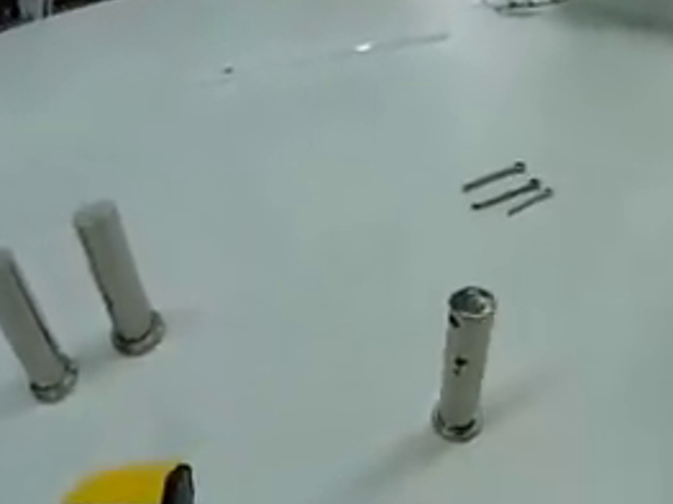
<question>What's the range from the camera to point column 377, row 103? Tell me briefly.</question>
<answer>Around 0.425 m.</answer>
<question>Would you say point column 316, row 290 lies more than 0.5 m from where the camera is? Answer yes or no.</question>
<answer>No.</answer>
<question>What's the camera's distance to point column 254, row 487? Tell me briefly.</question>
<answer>That's 0.177 m.</answer>
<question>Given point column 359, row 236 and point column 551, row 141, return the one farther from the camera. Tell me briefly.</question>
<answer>Point column 551, row 141 is further.</answer>
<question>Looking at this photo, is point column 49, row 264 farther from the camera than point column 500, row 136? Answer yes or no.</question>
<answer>No.</answer>
